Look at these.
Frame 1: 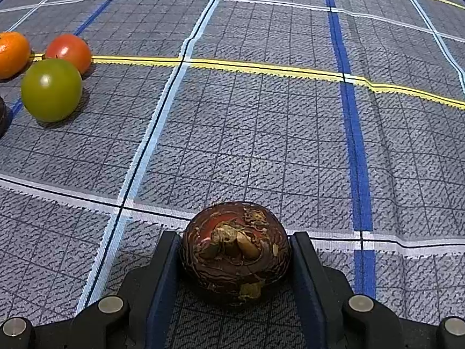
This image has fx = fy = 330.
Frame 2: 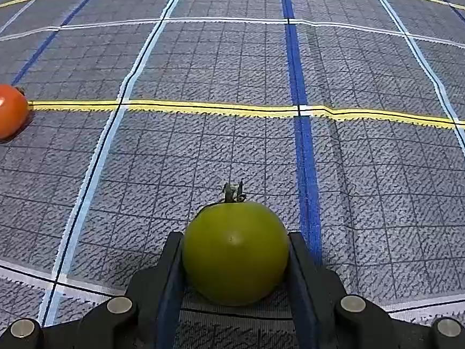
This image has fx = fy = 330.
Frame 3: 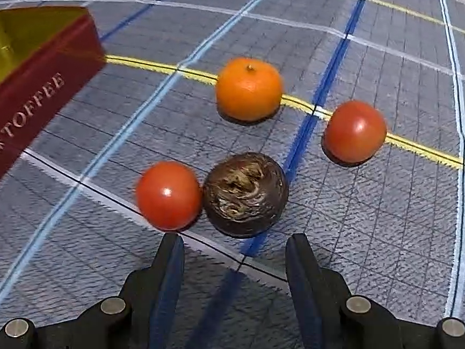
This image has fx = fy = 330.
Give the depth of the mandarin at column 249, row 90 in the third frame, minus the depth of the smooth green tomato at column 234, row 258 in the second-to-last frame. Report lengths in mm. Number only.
81
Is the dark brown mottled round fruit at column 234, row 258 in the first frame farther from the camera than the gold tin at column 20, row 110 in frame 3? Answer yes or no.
no
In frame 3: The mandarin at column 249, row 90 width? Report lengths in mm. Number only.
38
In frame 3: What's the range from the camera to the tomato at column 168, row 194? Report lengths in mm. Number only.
138
